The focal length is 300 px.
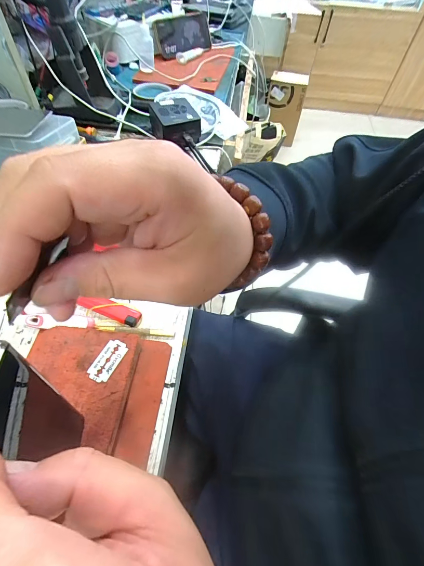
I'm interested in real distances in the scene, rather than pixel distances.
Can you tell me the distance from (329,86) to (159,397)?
9.023 ft

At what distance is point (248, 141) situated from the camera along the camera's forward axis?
5.307 feet

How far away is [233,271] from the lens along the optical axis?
6.56 inches

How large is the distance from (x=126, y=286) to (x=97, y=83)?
64.8 cm

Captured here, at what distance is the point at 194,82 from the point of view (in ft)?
2.278

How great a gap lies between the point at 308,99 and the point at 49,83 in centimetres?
224.5

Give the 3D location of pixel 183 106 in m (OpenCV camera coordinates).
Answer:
(-0.053, -0.324, 0.544)

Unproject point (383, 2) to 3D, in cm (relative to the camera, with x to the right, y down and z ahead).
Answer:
(103.6, -169.6, 179.1)

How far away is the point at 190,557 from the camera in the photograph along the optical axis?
0.093 metres

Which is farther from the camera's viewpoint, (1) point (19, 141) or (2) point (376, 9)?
(2) point (376, 9)

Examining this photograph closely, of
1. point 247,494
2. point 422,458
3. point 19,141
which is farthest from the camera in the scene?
point 19,141

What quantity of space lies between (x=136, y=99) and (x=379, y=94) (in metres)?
2.425

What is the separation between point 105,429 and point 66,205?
22.0cm

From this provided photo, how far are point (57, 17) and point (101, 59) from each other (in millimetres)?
262

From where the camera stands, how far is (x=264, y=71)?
2002 mm

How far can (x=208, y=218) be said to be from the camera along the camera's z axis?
12.9cm

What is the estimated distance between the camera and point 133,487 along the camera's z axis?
11.1 cm

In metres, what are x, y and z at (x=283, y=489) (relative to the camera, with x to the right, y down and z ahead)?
(0.064, 0.185, 0.265)

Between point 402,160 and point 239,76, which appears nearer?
point 402,160

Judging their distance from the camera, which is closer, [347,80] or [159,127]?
[159,127]

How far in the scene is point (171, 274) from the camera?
0.452ft

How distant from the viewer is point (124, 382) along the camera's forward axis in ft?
0.919

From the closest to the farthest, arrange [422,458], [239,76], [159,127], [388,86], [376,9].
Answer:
[422,458] → [159,127] → [239,76] → [376,9] → [388,86]
